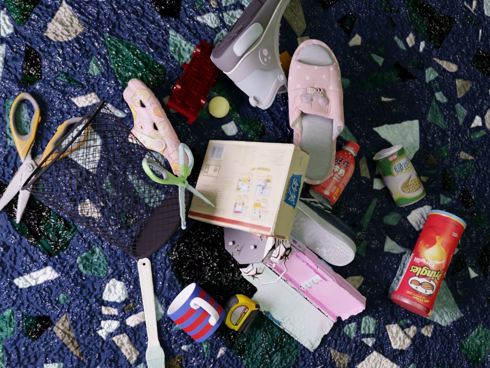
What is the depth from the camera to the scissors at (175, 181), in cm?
76.1
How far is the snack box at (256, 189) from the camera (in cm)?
82.2
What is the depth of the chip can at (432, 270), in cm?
100.2
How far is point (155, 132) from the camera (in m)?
0.793
